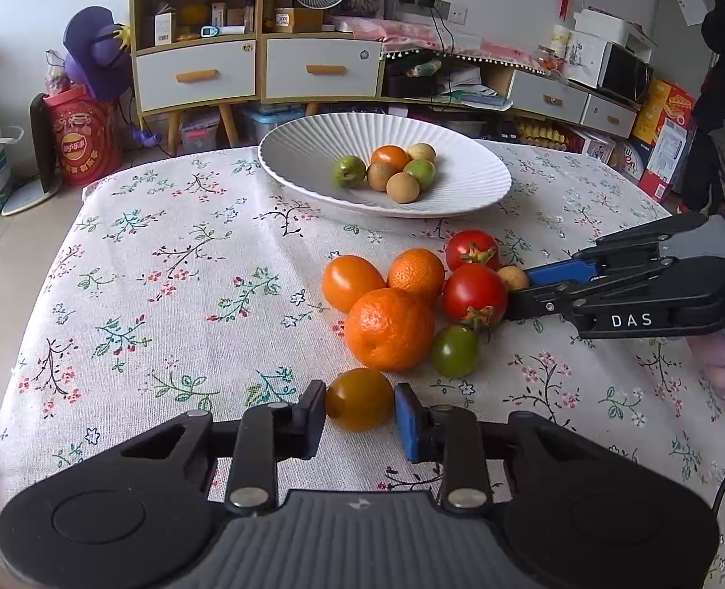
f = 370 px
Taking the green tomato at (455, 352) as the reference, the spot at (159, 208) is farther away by 10cm.
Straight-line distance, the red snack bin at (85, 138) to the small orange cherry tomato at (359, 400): 126cm.
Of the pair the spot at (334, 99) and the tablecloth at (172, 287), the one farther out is the spot at (334, 99).
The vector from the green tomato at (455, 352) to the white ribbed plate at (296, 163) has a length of 20cm.
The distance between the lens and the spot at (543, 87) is 120cm.
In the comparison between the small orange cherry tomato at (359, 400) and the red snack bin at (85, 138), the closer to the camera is the small orange cherry tomato.
